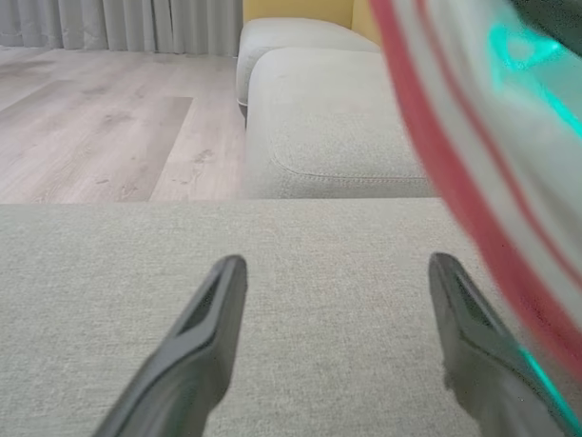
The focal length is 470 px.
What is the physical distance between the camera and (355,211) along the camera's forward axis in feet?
1.290

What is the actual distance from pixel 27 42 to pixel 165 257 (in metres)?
3.739

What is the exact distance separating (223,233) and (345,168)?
28.9 cm

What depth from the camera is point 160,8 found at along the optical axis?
3.336 m

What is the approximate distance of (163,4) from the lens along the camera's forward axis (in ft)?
10.910

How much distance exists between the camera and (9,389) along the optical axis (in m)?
0.213

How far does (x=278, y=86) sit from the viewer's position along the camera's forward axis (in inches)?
38.96

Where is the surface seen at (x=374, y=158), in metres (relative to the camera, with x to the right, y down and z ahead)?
(0.111, -0.080, 0.615)

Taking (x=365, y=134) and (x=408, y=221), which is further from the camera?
(x=365, y=134)

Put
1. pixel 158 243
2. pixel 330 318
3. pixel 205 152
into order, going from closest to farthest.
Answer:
pixel 330 318, pixel 158 243, pixel 205 152

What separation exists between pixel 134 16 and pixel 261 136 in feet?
10.060

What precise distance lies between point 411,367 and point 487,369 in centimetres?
15.8

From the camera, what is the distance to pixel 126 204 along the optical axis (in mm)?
410

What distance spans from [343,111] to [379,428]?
62.5cm

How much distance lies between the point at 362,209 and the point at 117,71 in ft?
8.888

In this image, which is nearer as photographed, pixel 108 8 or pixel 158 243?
pixel 158 243

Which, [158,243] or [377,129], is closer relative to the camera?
[158,243]

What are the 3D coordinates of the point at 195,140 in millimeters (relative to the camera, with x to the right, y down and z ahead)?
(-339, -280, 1708)

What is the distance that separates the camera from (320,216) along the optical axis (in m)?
0.383

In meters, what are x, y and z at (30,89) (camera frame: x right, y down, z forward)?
(-1.228, -0.614, 2.307)

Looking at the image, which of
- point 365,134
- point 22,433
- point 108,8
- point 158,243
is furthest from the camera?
point 108,8

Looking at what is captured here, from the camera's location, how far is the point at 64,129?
175.5cm

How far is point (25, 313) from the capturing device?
0.854 feet
